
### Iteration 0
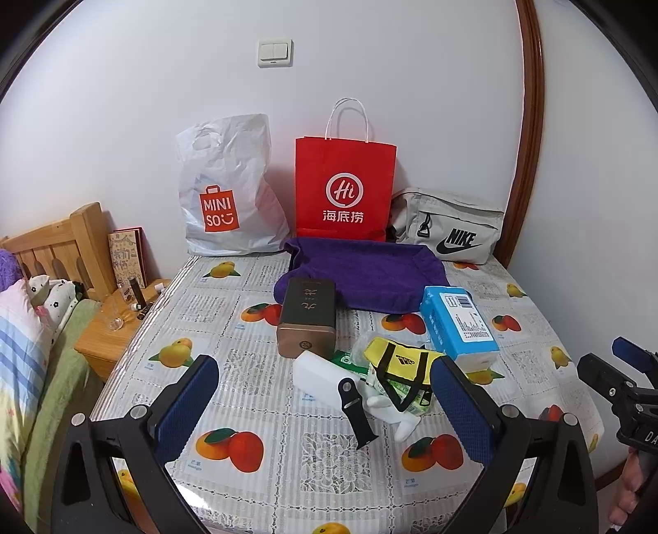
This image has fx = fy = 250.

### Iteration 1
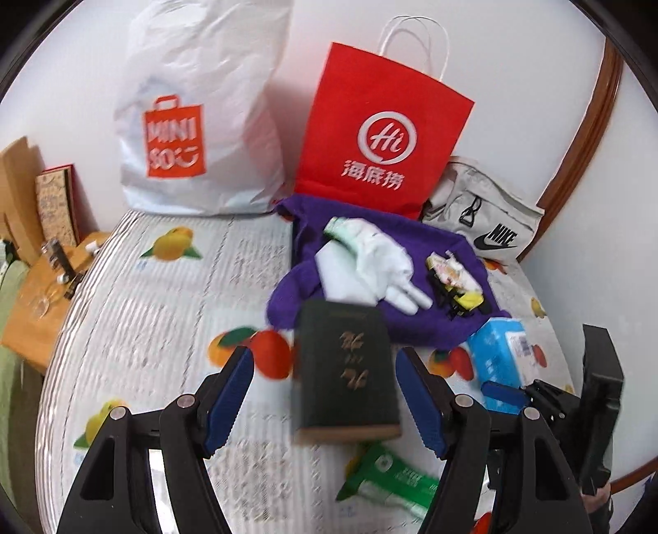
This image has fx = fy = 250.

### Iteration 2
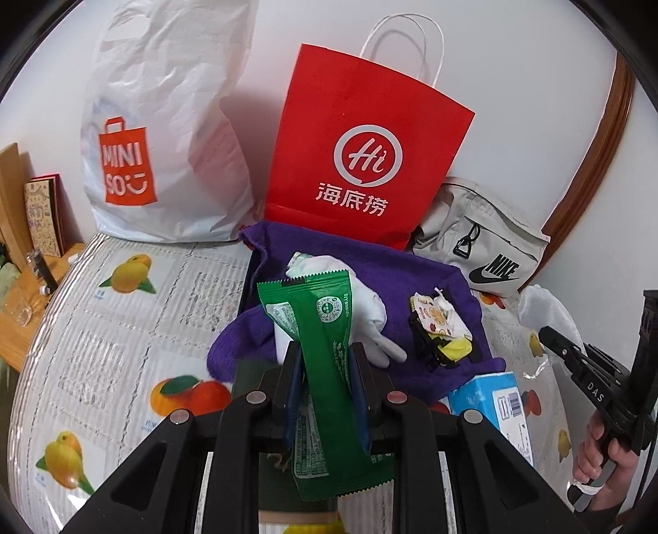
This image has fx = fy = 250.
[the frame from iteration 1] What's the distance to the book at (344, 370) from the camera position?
182 millimetres

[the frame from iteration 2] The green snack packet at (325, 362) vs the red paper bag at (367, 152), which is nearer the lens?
The green snack packet

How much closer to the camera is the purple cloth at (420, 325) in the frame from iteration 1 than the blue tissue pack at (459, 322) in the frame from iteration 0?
87 millimetres

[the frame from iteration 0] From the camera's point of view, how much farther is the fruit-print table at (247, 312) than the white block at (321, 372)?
147 millimetres

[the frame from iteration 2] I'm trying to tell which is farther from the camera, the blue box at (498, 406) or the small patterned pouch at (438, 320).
The small patterned pouch

